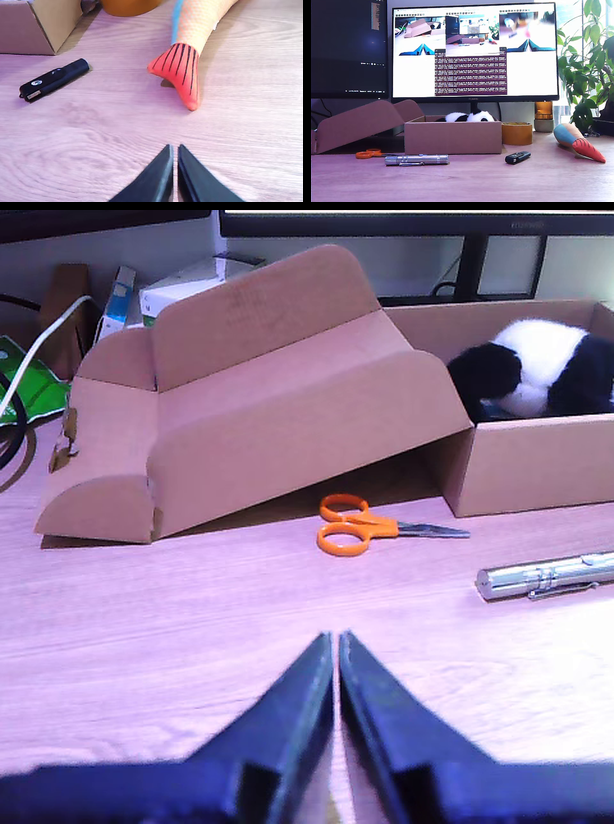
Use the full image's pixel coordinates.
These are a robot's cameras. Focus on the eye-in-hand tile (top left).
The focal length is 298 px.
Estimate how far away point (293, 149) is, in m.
0.227
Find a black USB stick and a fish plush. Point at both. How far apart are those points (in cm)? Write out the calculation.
Black USB stick: at (54, 79), depth: about 30.2 cm
Fish plush: at (208, 11), depth: about 30.5 cm
Gap across the image: about 17.1 cm
Depth gap = 30.5 - 30.2 = 0.3 cm
Total distance = sqrt(gap across the image^2 + depth gap^2) = sqrt(17.1^2 + 0.3^2) = 17.1 cm
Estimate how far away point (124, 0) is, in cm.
37.6
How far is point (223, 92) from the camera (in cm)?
27.7
